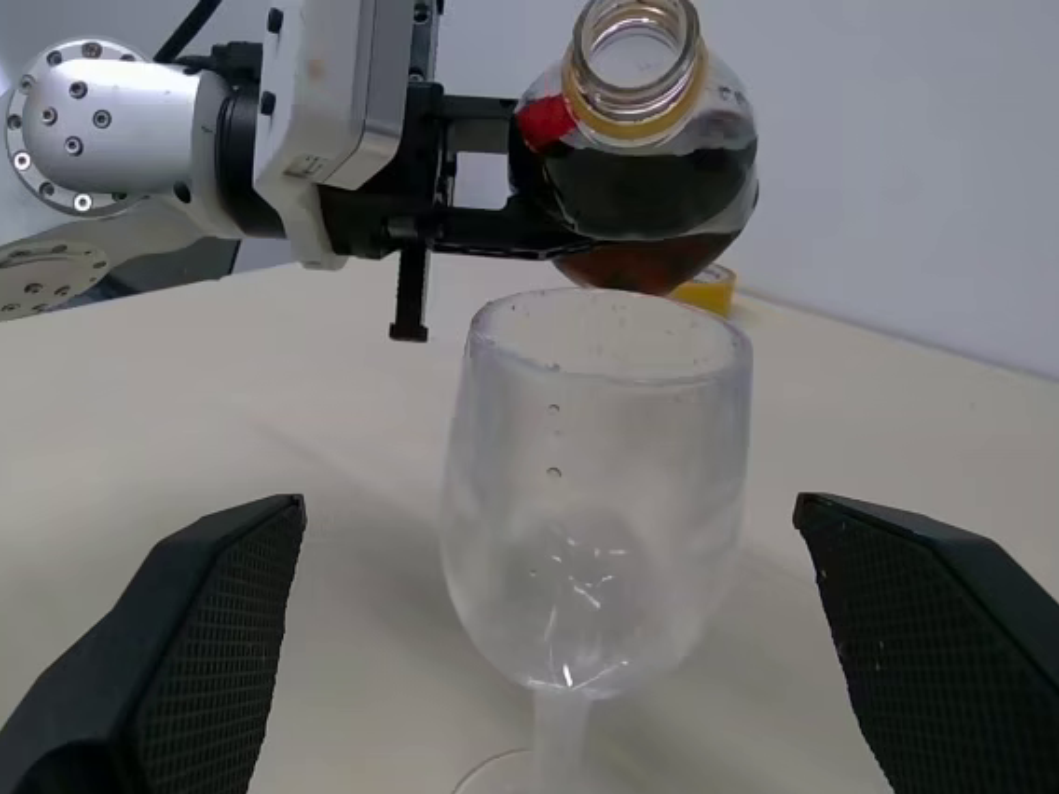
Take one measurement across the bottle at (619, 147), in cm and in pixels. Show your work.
Physical size ≈ 6.8 cm
Edges: (509, 147), (756, 147)
Apparent size = 756 - 509 = 247 px
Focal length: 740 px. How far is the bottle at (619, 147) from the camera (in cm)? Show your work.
Depth = focal length · physical size / apparent size = 740 · 6.8 / 247 = 20.4 cm
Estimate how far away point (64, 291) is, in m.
0.28
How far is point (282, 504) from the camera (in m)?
0.10
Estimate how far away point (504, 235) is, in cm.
23.8
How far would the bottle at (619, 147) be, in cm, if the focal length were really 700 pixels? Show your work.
Depth = focal length · physical size / apparent size = 700 · 6.8 / 247 = 19.3 cm
